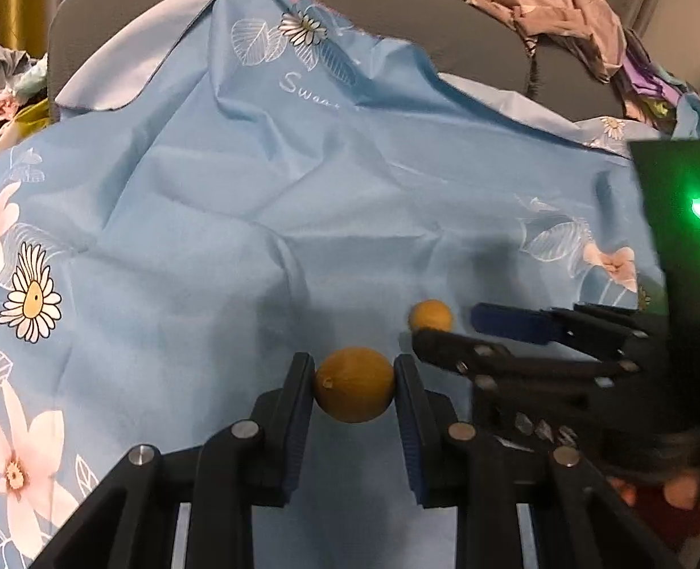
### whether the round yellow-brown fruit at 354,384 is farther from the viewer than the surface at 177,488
Yes

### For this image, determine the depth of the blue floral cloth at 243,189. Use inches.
10.1 in

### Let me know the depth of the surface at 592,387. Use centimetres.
9.3 cm

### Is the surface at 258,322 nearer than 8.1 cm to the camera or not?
No

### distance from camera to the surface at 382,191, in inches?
9.9 in

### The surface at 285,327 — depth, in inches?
6.5 in

